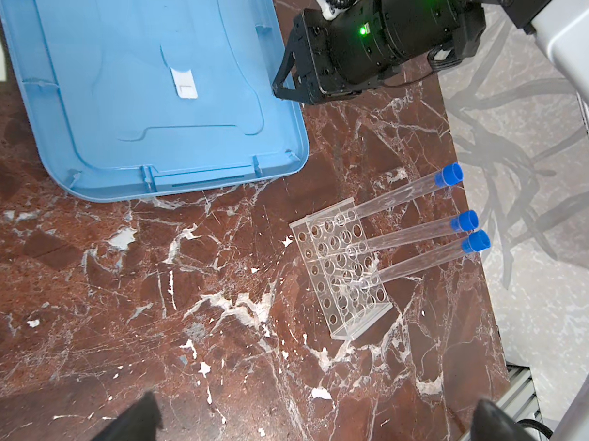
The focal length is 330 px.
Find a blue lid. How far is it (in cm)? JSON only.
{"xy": [118, 18], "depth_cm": 28.7}
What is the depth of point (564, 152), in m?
0.55
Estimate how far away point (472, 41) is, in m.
0.24
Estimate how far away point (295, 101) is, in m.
0.35
